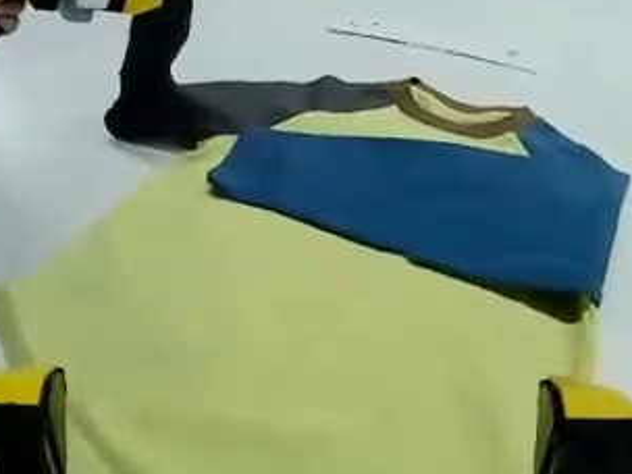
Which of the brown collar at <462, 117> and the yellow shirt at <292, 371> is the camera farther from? the brown collar
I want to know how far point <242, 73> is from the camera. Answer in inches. about 19.1 in
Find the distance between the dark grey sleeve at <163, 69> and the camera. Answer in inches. about 15.0 in
